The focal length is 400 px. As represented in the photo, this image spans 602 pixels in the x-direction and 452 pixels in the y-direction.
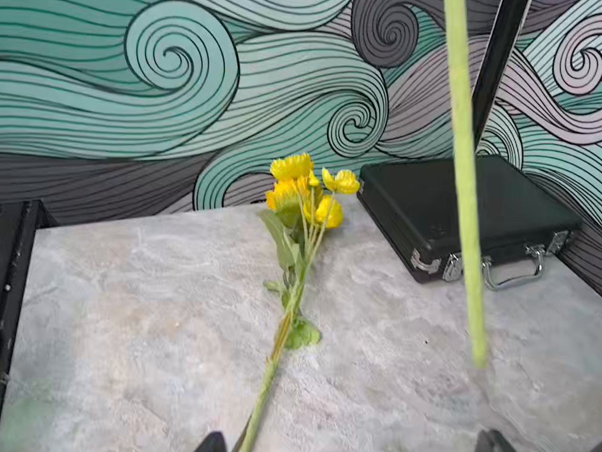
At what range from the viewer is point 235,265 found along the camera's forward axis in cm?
54.0

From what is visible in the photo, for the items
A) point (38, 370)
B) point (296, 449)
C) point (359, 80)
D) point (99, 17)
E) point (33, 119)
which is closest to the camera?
point (296, 449)

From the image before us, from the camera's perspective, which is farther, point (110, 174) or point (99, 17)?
point (110, 174)

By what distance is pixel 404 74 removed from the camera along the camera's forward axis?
2.238 feet

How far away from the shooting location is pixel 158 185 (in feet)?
2.12

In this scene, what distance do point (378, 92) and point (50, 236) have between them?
1.715 feet

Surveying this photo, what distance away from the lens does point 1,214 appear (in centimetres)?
54.7

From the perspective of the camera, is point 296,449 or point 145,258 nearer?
point 296,449

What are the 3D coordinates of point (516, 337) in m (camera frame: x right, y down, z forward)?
(0.281, 0.134, 0.489)

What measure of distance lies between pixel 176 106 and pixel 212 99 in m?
0.05

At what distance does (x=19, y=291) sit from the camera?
462mm

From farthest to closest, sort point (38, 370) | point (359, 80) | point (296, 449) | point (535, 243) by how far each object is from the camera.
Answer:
point (359, 80), point (535, 243), point (38, 370), point (296, 449)

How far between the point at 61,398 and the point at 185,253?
207 mm

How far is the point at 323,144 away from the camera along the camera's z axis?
0.71 meters

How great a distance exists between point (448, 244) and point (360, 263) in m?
0.12

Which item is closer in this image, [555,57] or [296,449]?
[296,449]

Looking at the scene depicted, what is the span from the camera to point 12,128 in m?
0.54

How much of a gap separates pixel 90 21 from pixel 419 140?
22.13 inches

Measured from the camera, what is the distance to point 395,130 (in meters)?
0.74

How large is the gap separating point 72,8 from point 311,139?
14.19 inches

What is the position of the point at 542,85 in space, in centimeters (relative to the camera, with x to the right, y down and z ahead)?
(41.3, -22.2, 63.8)

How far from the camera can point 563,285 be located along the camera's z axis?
579 millimetres

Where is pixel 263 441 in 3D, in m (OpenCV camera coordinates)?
(-0.032, 0.182, 0.367)
